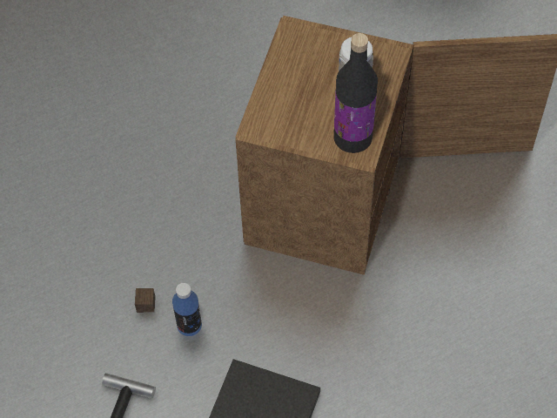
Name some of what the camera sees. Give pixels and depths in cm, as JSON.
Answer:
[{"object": "hammer", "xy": [126, 392], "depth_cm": 257.3}, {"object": "block", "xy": [144, 300], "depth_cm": 266.6}]

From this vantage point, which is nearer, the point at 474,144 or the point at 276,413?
the point at 276,413

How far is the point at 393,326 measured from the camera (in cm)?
266.9

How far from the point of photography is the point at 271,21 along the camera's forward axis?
3.11m

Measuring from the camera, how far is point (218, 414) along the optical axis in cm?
254.3

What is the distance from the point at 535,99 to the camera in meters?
2.72

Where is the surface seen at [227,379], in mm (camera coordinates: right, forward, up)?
(-106, 2582, -356)

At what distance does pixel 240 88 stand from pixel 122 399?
848mm

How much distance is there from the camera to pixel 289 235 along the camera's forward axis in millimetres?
2683

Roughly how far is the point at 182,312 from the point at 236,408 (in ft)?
0.75

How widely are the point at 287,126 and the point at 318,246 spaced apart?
355mm

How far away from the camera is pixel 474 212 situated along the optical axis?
2813 millimetres

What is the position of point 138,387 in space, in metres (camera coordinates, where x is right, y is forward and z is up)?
(-0.291, 2.576, -0.373)

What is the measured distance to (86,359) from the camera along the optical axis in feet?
8.66

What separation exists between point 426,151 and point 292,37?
500 mm

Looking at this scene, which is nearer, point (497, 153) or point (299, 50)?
point (299, 50)

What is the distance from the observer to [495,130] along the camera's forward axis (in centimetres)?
281.2

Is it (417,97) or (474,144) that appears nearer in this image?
(417,97)
